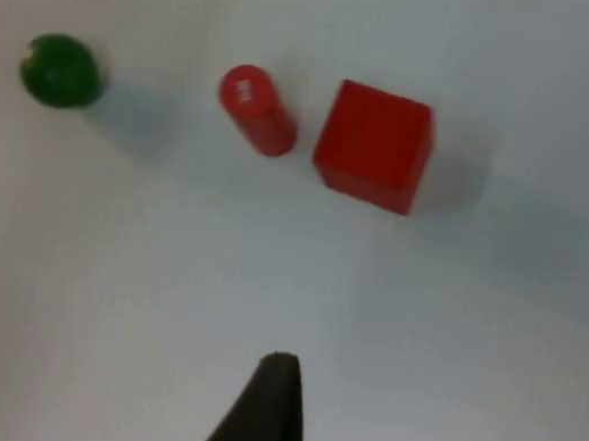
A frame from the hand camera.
Hauling the red cylinder at (256, 109) over to the green ball, which side of the red cylinder at (256, 109) is the leading side, right or left? left
If each half of the frame held a separate inventory, which half's inventory, right or left, would be missing the green ball? right
With image rows numbered from the top starting at zero, is the row number of the red cube at (373, 144) larger than that of the green ball? yes
Suppose the frame were flipped horizontally; would the red cube at (373, 144) then be rightward of the red cylinder at (256, 109)? no
Which is safer from a crop that removes the bottom part of the photo, the red cube at (373, 144) or the green ball? the green ball
